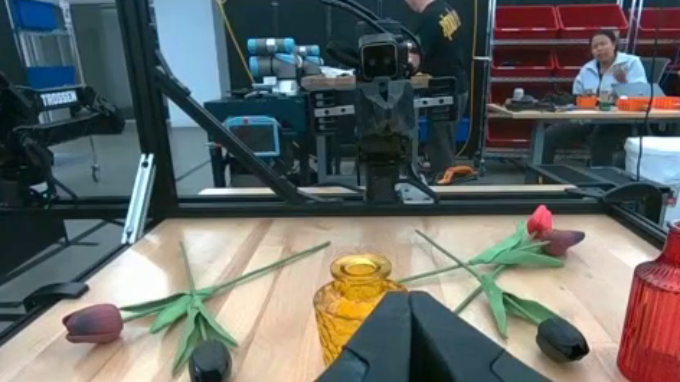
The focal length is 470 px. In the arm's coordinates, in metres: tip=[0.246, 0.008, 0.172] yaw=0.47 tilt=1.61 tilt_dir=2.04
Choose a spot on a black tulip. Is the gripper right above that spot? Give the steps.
Black tulip: at (559, 340)
Where the gripper would land: below the picture
Offset right in the picture ≈ 0.141 m
Offset up in the picture ≈ 0.230 m
Picture right, in the arm's axes = (cos(yaw), sin(yaw)) = (cos(0.47), sin(0.47)) = (0.892, 0.453)
Picture up, in the arm's axes = (-sin(yaw), cos(yaw)) = (-0.453, 0.892)
Move = offset right × picture right + offset up × picture up = 0.141 × (0.892, 0.453) + 0.230 × (-0.453, 0.892) = (0.022, 0.269) m
Target = tip + move = (0.246, 0.008) + (0.022, 0.269) = (0.268, 0.277) m
Length of the move = √(0.022² + 0.269²) = 0.270 m
Lined up (within 0.02 m)? 0.270 ≥ 0.02, so no
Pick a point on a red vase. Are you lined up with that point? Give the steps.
Red vase: at (677, 296)
Where the gripper would land: below the picture
Offset right in the picture ≈ 0.206 m
Offset up in the picture ≈ 0.197 m
Picture right, in the arm's axes = (cos(yaw), sin(yaw)) = (cos(0.47), sin(0.47)) = (0.892, 0.453)
Picture up, in the arm's axes = (-sin(yaw), cos(yaw)) = (-0.453, 0.892)
Move = offset right × picture right + offset up × picture up = 0.206 × (0.892, 0.453) + 0.197 × (-0.453, 0.892) = (0.095, 0.269) m
Target = tip + move = (0.246, 0.008) + (0.095, 0.269) = (0.341, 0.277) m
Length of the move = √(0.095² + 0.269²) = 0.285 m
Lined up (within 0.02 m)? 0.285 ≥ 0.02, so no
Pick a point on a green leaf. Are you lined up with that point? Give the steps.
Green leaf: at (176, 310)
Where the gripper would land: below the picture
Offset right in the picture ≈ -0.204 m
Offset up in the picture ≈ 0.313 m
Picture right, in the arm's axes = (cos(yaw), sin(yaw)) = (cos(0.47), sin(0.47)) = (0.892, 0.453)
Picture up, in the arm's axes = (-sin(yaw), cos(yaw)) = (-0.453, 0.892)
Move = offset right × picture right + offset up × picture up = -0.204 × (0.892, 0.453) + 0.313 × (-0.453, 0.892) = (-0.324, 0.187) m
Target = tip + move = (0.246, 0.008) + (-0.324, 0.187) = (-0.078, 0.195) m
Length of the move = √((-0.324)² + 0.187²) = 0.374 m
Lined up (within 0.02 m)? 0.374 ≥ 0.02, so no
